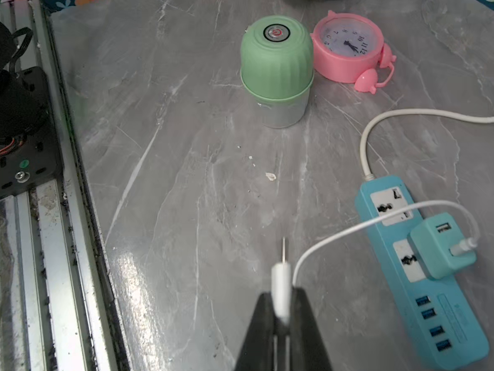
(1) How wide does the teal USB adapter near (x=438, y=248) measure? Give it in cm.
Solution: Around 4.1 cm
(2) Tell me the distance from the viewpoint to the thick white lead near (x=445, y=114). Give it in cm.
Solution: Around 38.8 cm
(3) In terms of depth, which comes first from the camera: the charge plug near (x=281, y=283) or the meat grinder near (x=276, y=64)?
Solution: The charge plug
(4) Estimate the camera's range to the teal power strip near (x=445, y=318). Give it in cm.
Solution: Around 23.6 cm
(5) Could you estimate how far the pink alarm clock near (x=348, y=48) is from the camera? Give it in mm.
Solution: Around 420 mm
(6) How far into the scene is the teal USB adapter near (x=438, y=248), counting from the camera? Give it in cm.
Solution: Around 22.5 cm
